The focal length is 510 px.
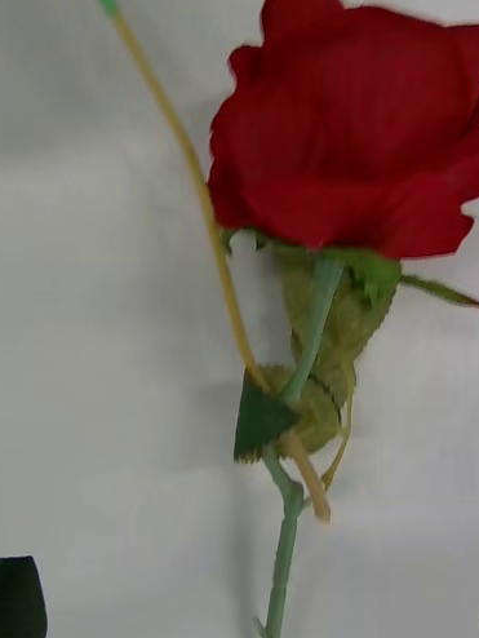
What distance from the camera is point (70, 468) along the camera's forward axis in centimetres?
18.6

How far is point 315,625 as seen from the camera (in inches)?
7.79

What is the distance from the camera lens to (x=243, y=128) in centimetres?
11.9

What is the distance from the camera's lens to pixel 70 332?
0.178 m

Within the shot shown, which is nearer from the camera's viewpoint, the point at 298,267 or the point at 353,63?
the point at 353,63

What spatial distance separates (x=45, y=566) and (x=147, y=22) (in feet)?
0.643

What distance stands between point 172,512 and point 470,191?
0.487 feet

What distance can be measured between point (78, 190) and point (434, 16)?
0.427 feet

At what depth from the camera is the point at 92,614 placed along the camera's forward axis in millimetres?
196

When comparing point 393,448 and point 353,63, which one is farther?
point 393,448

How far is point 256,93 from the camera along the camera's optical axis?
11.7cm

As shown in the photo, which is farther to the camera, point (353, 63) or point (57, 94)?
point (57, 94)

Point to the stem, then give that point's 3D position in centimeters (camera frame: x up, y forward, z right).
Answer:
[280, 552], at (-8.6, 18.7, 1.5)

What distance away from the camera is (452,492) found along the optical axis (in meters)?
0.189

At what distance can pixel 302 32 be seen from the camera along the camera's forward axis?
0.365 ft

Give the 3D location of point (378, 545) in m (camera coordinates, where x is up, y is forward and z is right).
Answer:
(-0.087, 0.192, 0.054)

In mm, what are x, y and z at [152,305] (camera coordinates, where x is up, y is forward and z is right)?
(5, 177, -30)

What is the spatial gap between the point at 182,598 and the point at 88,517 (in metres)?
0.049
